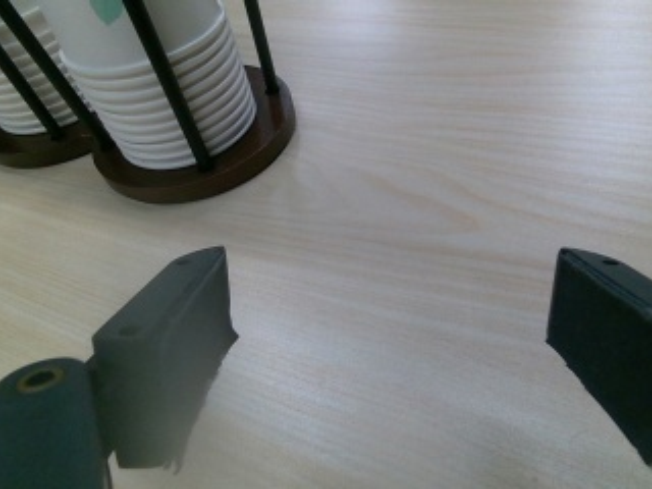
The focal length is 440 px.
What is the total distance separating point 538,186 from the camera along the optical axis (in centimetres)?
18.5

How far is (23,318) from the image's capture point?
18.7 centimetres

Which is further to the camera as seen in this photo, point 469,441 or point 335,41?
point 335,41

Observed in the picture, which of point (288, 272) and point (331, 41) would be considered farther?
point (331, 41)

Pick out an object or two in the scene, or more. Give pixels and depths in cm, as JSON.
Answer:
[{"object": "holder", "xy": [184, 178], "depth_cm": 20.8}]

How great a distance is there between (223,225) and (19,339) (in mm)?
91

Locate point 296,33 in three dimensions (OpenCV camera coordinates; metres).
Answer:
(-0.020, -0.146, 0.307)

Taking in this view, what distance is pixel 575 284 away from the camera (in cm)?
8.3

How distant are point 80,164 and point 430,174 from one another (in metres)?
0.189

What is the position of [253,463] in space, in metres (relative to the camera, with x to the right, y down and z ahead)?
(-0.022, 0.067, 0.136)

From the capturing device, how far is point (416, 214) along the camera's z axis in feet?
0.612

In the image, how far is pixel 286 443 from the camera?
138 millimetres

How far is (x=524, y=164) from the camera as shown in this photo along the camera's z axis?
19.5 cm

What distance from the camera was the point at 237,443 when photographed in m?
0.141

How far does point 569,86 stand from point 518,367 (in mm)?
163

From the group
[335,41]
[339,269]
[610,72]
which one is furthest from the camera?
[335,41]

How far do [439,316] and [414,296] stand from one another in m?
0.012

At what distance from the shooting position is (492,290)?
0.159m
